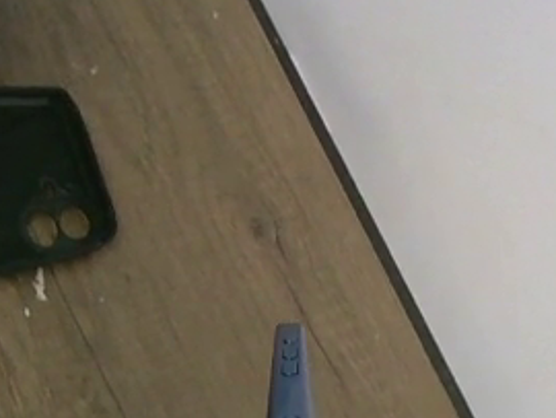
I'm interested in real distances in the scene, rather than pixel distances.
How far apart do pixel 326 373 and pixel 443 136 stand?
7.10 inches

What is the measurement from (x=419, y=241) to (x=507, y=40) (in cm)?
13.8

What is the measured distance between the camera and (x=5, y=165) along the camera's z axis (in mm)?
354

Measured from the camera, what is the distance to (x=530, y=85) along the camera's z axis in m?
0.479

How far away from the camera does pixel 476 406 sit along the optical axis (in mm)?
524

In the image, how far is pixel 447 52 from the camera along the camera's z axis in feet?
1.681

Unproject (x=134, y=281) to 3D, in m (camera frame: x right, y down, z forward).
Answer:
(-0.067, 0.034, 0.375)

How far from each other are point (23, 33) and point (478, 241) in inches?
11.51

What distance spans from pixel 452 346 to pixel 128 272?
9.89 inches

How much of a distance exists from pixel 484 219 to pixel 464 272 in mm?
38

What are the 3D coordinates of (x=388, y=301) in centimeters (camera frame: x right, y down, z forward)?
(6.9, 5.8, 49.8)

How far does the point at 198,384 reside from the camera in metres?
0.369

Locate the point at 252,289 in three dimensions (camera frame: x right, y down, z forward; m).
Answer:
(-0.013, 0.043, 0.424)

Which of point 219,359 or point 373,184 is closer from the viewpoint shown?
point 219,359

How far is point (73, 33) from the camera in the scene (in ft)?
1.414

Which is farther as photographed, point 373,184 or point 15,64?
point 373,184

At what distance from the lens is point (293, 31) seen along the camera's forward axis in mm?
590

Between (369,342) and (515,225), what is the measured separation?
0.385ft

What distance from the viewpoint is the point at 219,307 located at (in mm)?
402

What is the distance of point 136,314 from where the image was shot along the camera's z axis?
0.366 m
